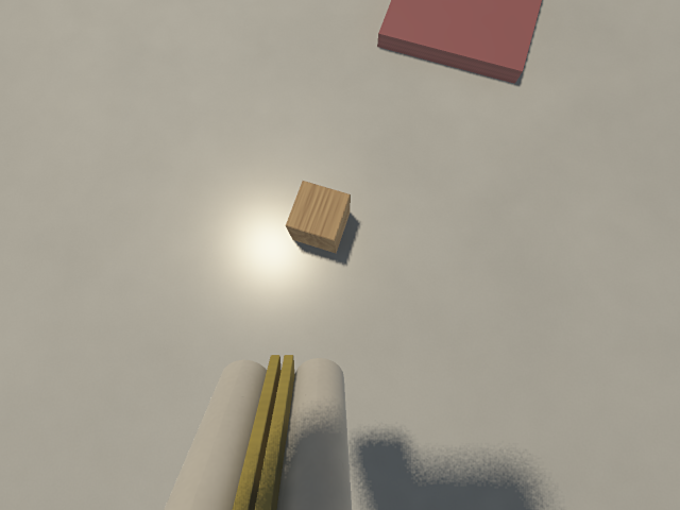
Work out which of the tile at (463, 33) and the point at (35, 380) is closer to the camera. The point at (35, 380)
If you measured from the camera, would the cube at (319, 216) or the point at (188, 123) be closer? The cube at (319, 216)
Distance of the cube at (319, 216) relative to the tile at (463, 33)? 14.2cm
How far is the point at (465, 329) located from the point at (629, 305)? 8.2cm
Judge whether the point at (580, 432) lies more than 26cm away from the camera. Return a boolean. False
